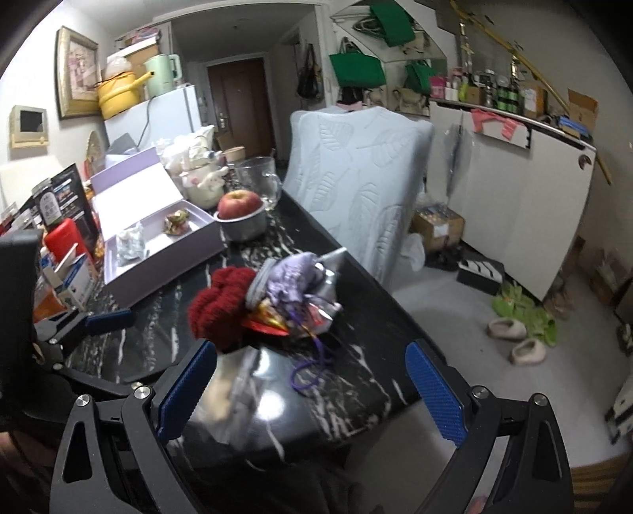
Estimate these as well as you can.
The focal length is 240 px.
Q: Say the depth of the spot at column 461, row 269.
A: ~1206 mm
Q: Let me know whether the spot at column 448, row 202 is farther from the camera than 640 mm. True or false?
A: True
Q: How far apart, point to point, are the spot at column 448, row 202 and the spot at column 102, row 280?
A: ~1859 mm
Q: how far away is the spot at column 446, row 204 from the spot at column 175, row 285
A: ~1713 mm
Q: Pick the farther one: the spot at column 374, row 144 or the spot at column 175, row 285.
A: The spot at column 374, row 144
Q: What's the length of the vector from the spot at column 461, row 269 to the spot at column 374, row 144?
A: ~1074 mm
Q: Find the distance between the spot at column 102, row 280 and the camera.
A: ~390 mm
